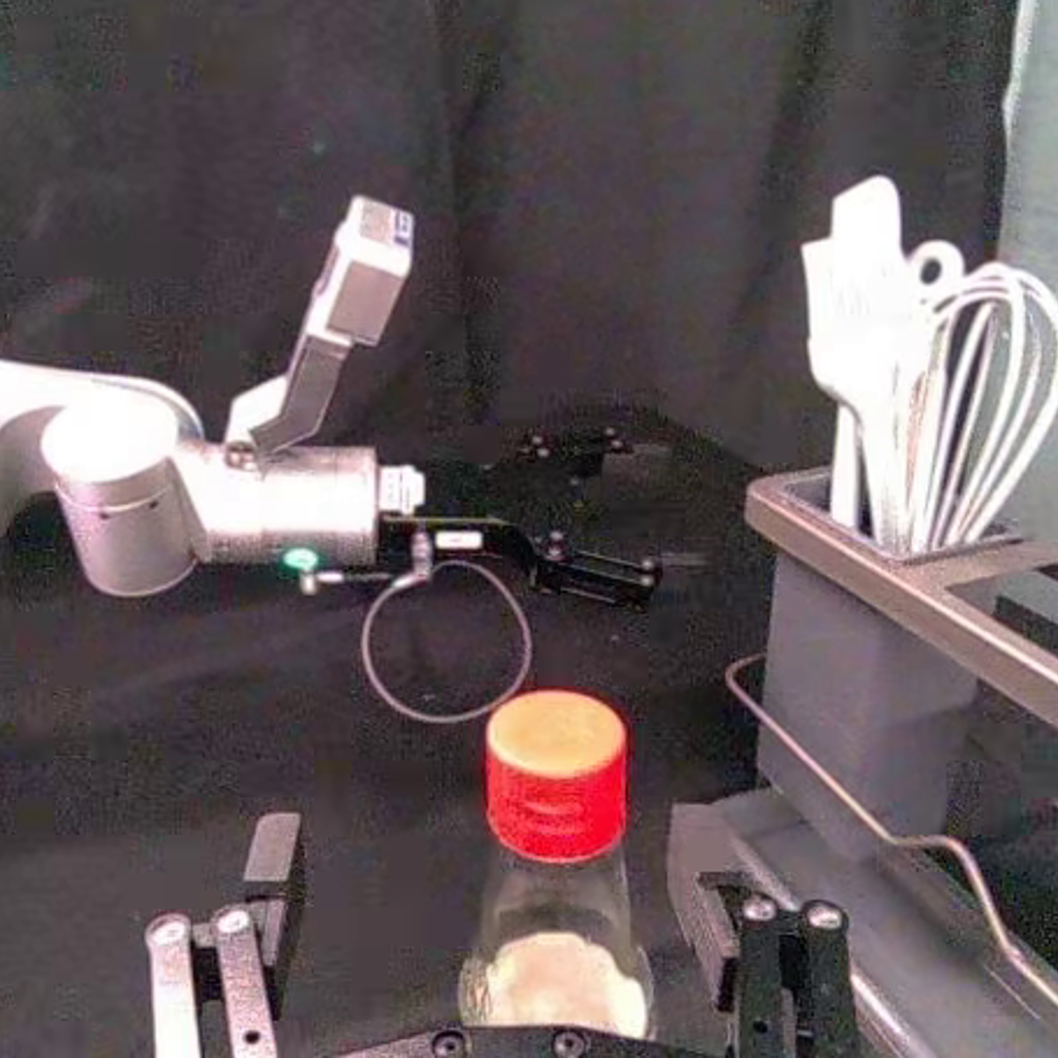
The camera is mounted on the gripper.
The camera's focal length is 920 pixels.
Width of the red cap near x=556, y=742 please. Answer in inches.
Around 1.1 inches.
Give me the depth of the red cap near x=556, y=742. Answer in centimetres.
Around 18.9 centimetres.
